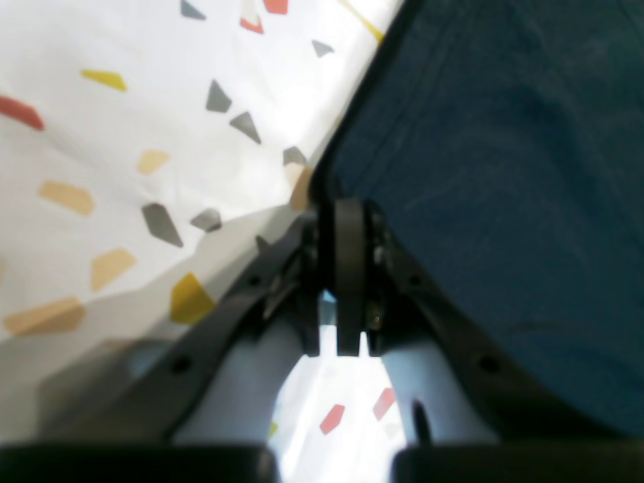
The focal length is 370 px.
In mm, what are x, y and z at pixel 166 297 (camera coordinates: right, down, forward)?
(-39, 14, 93)

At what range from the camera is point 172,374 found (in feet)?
0.206

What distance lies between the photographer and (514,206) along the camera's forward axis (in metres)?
0.155

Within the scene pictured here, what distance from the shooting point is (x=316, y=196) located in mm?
113

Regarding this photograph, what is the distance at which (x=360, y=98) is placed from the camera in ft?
0.393

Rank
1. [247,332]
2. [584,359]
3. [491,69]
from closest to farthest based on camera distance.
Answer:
[247,332] → [491,69] → [584,359]

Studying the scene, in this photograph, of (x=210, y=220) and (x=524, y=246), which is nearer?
(x=210, y=220)

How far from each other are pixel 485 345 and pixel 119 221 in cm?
8.4

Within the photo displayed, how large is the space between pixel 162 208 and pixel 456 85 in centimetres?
11.4

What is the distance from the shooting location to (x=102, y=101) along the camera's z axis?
0.086m

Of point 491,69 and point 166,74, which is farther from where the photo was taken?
point 491,69

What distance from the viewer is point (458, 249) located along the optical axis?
0.461 feet

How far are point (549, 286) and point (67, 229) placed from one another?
188mm

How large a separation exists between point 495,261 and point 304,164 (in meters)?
0.094

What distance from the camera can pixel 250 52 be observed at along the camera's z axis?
0.103 m

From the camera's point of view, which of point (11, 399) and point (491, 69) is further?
point (491, 69)

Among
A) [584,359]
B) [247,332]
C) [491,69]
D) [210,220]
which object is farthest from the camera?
[584,359]

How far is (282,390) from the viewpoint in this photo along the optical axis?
0.109 m

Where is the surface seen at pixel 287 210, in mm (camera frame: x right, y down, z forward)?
(-10, -9, 109)

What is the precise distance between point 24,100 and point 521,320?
184 millimetres

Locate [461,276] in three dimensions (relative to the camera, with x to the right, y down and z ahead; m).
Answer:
(0.055, 0.014, 0.141)

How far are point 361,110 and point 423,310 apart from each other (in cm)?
7.2

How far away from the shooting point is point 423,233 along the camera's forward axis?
0.432ft
